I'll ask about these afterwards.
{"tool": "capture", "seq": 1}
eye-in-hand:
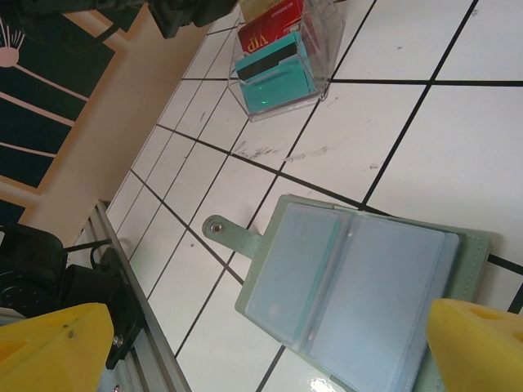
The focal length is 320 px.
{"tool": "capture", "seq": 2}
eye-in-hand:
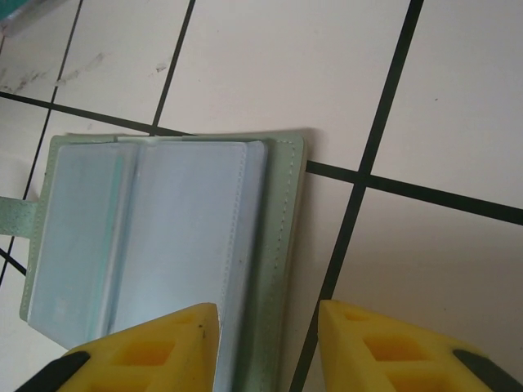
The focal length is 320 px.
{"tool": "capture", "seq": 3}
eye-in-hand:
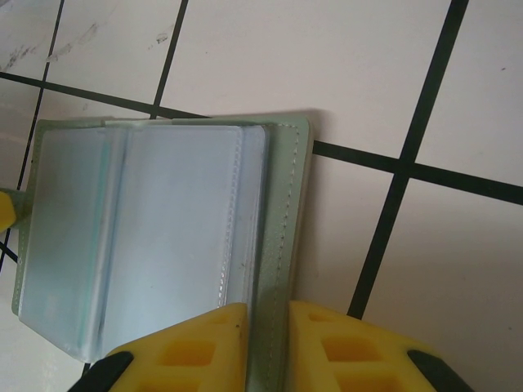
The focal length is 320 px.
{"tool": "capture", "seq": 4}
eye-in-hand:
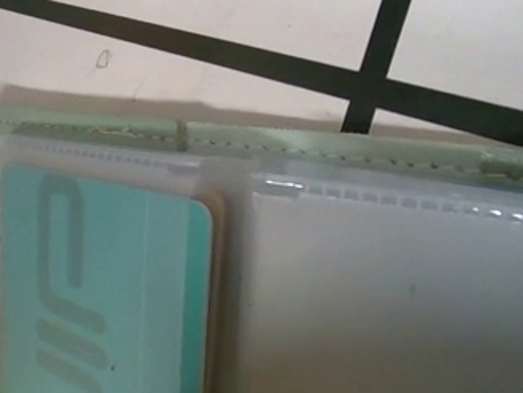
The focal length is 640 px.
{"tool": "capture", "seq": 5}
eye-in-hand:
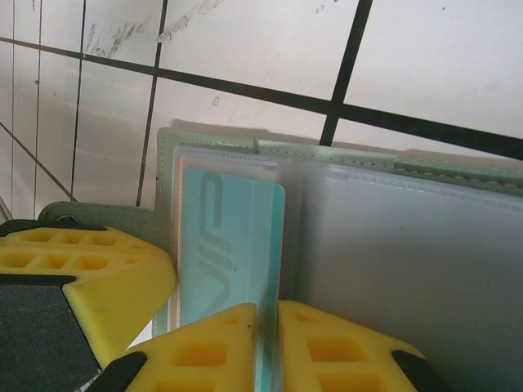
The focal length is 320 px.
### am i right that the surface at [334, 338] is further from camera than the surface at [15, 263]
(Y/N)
N

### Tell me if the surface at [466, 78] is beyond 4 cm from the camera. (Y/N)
Y

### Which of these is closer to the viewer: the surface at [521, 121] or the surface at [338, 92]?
Of the two, the surface at [521, 121] and the surface at [338, 92], the one nearest the camera is the surface at [521, 121].

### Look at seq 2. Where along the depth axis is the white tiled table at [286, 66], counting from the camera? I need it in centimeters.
The white tiled table at [286, 66] sits 11.9 cm from the camera.

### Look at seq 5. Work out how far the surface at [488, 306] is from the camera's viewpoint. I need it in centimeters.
Looking through the camera, the surface at [488, 306] is about 6.2 cm away.

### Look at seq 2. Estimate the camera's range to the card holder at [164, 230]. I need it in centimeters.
From the lens, the card holder at [164, 230] is about 12.7 cm away.

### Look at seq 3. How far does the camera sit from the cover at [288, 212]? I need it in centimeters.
The cover at [288, 212] lies at roughly 9.2 cm from the camera.

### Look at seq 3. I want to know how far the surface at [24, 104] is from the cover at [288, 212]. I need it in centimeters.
The distance from the surface at [24, 104] to the cover at [288, 212] is 19.2 cm.

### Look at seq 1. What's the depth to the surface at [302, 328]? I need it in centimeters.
The camera is separated from the surface at [302, 328] by 20.9 cm.

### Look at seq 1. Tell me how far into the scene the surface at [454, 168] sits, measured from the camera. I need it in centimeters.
Seen from the camera, the surface at [454, 168] lies at a depth of 19.0 cm.

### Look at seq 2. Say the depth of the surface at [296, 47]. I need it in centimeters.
The surface at [296, 47] appears at a camera distance of 11.7 cm.

